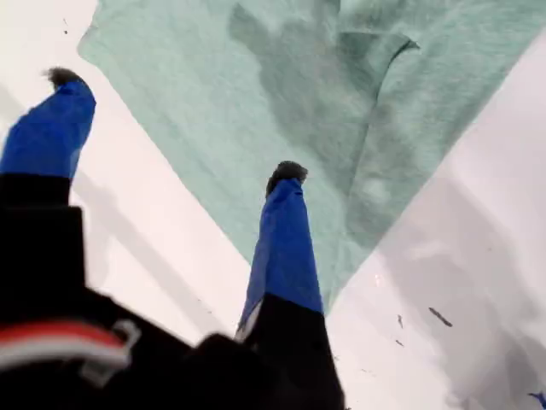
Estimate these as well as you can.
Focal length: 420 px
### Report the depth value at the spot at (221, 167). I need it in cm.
30.0 centimetres

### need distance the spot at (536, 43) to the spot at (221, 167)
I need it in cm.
19.5 centimetres

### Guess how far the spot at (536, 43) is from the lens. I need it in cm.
18.2 centimetres

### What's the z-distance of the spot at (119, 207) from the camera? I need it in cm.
37.1 centimetres

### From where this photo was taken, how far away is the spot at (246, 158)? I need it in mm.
285 millimetres

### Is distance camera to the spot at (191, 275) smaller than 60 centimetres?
Yes

